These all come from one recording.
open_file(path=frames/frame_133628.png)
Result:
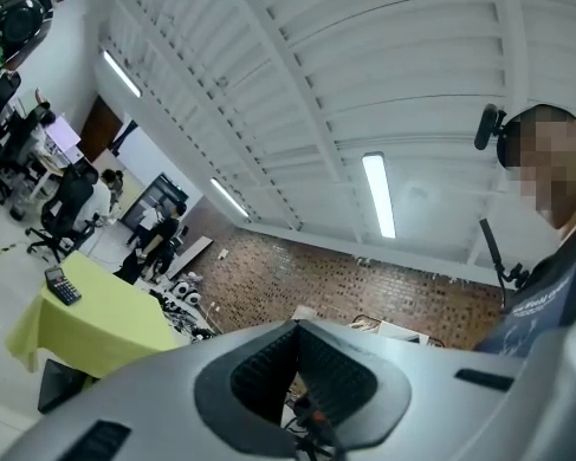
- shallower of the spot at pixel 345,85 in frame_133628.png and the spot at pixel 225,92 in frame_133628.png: the spot at pixel 345,85 in frame_133628.png
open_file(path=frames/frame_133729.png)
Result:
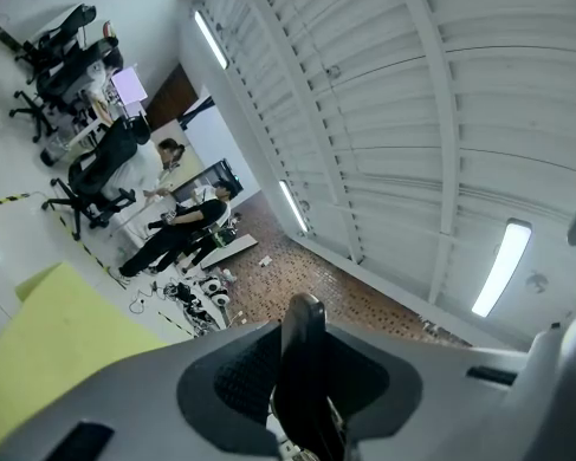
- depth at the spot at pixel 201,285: 11.4 feet
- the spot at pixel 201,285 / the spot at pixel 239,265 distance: 4.2 feet
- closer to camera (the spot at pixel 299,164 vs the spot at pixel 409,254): the spot at pixel 409,254
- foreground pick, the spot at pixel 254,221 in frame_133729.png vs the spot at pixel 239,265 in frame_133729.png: the spot at pixel 239,265 in frame_133729.png
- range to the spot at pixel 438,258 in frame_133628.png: 6.7 feet
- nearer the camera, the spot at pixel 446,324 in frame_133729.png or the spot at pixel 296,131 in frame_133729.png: the spot at pixel 446,324 in frame_133729.png
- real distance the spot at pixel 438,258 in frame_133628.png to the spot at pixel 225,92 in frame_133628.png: 12.1 feet
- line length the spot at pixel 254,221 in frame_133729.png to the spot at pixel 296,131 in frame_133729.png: 13.6 feet
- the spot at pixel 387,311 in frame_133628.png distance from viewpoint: 6.6 feet
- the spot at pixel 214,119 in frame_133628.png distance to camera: 7.4 feet
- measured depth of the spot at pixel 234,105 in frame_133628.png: 6.8 feet
